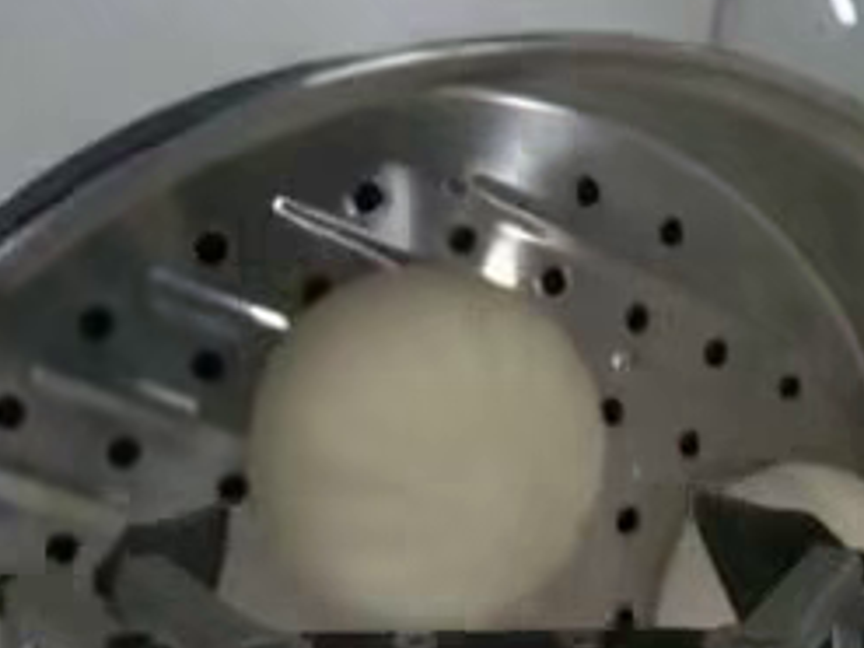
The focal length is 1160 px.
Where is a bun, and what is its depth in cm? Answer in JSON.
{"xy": [428, 446], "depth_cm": 23.0}
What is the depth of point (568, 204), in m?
0.270
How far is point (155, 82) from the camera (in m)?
0.384
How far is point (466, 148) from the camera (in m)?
0.260
